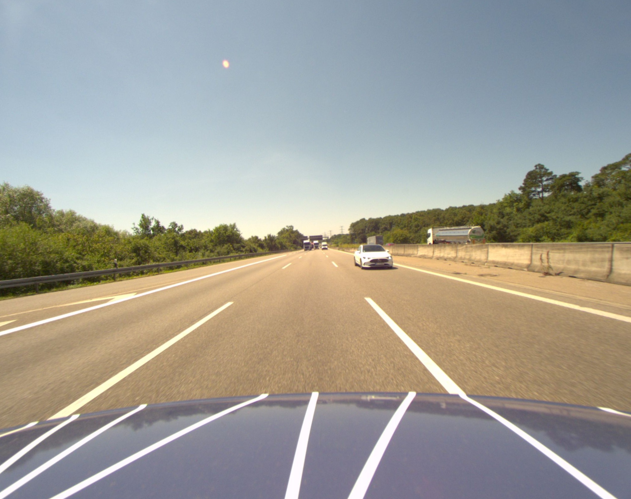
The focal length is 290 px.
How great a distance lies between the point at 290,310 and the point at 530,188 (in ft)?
295

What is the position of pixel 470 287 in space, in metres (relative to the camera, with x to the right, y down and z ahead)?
(5.42, 1.32, 10.03)

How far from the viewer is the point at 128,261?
2171cm

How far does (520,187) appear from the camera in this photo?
7766cm

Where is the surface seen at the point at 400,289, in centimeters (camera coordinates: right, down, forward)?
(296, 141, 999)

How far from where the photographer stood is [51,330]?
640cm

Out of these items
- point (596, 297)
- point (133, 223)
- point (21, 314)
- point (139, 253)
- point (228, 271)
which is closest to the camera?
point (596, 297)

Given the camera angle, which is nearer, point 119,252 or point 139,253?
point 119,252

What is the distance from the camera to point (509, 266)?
13.6 metres

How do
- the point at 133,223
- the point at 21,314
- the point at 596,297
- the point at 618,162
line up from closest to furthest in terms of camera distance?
1. the point at 596,297
2. the point at 21,314
3. the point at 133,223
4. the point at 618,162

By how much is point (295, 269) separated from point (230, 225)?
41.4m

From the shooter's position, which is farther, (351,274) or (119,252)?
(119,252)

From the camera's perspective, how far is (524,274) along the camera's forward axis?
1232 cm

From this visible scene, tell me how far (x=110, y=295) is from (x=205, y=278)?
508cm

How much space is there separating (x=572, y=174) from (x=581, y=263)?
2715 inches

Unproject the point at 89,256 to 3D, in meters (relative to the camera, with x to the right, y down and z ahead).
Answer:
(-16.59, 0.51, 20.96)

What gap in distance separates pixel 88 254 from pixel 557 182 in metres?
81.3

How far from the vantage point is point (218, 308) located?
7771 millimetres

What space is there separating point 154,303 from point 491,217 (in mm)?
68269

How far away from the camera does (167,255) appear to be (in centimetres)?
2678

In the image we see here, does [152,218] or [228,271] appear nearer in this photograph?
[228,271]

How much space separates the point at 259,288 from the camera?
1143cm

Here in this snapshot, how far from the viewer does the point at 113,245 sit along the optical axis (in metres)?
22.6
